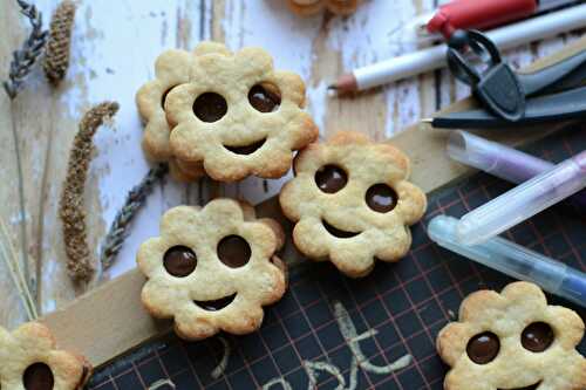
how far between the black plastic object near (489, 77) and the point at (176, 94)
Answer in centimeters. Round it. 11 centimeters
What's the range from the camera to the dried lavender sprig near (129, 214) (centimeters)? Round it. 46 centimeters
What distance is the black plastic object near (489, 77) from the camera at (centimeters)? Round it. 46 centimeters
What's the range from the camera to the point at (131, 213) (centimeters)? Round it. 46 centimeters
What's the camera depth reading for the flower shaped cookie near (239, 116) (centimeters)? Round it. 44 centimeters
